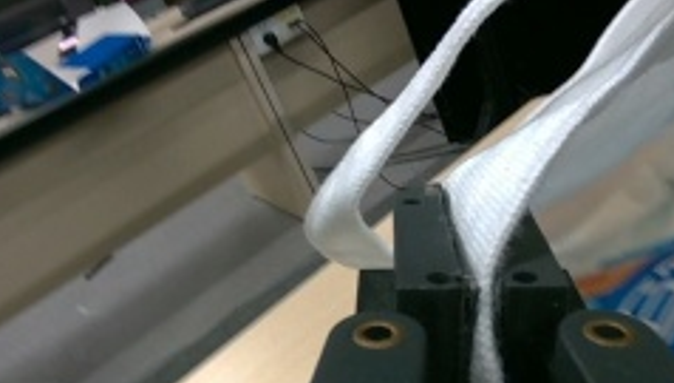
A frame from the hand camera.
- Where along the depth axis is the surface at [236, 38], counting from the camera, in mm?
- 1761 millimeters from the camera.
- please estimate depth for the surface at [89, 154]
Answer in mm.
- 1643 millimeters.
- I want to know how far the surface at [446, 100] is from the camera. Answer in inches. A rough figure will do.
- 72 inches or so.
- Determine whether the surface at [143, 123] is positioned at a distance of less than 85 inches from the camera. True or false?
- True.
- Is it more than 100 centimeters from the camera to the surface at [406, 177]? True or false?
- True.
